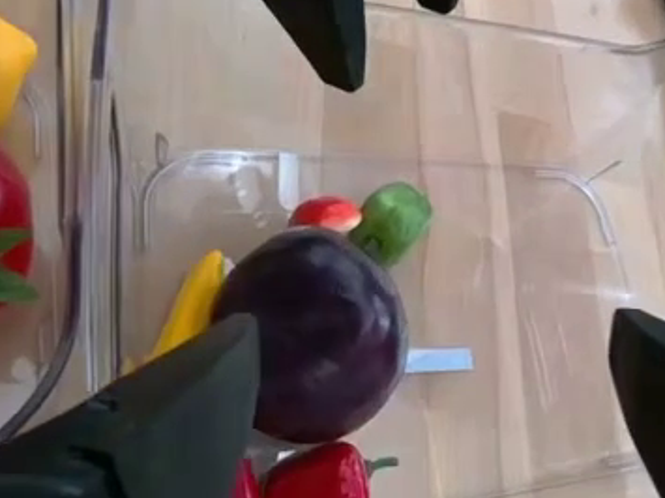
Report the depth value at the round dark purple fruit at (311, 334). Approximately 19.3 centimeters
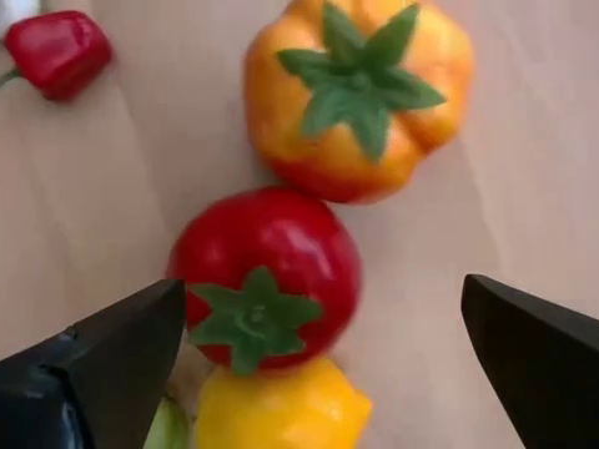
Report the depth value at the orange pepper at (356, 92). Approximately 12.6 centimeters
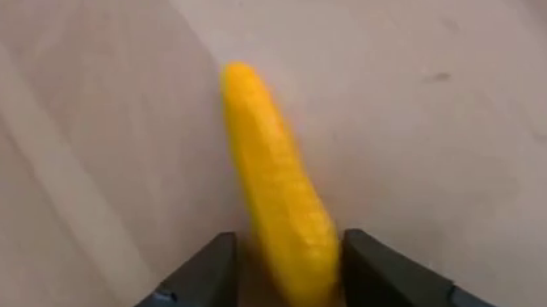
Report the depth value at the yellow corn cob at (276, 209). Approximately 9.7 centimeters
